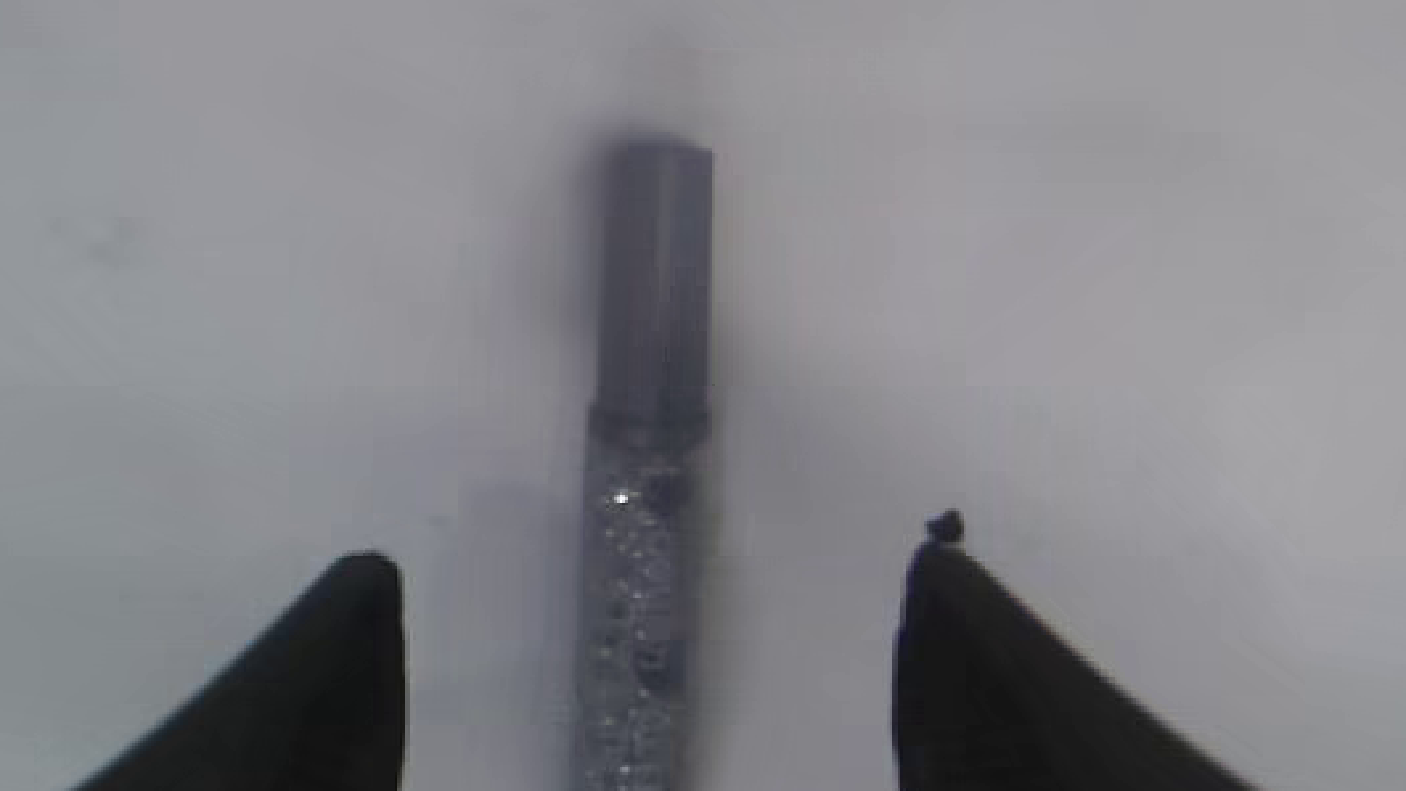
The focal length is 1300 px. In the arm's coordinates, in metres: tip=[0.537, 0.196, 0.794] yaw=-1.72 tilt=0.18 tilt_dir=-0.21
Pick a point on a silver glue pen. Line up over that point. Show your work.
Silver glue pen: pixel (644, 609)
Going straight down, the gripper lands at: (653, 597)
Gap right in the image: about -0.001 m
Gap up in the image: about -0.001 m
Image right, in the arm's axes = (cos(yaw), sin(yaw)) = (cos(-1.72), sin(-1.72)) = (-0.149, -0.989)
Image up, in the arm's axes = (-sin(yaw), cos(yaw)) = (0.989, -0.149)
Move = gap right * image right + gap up * image up = -0.001 * (-0.149, -0.989) + (-0.001) * (0.989, -0.149) = (-0.001, 0.001) m
Goal = tip + move = (0.537, 0.196) + (-0.001, 0.001) = (0.536, 0.197) m
Length of the move = sqrt((-0.001)^2 + 0.001^2) = 0.001 m
Already lined up (within 0.02 m)? 0.001 < 0.02, so yes
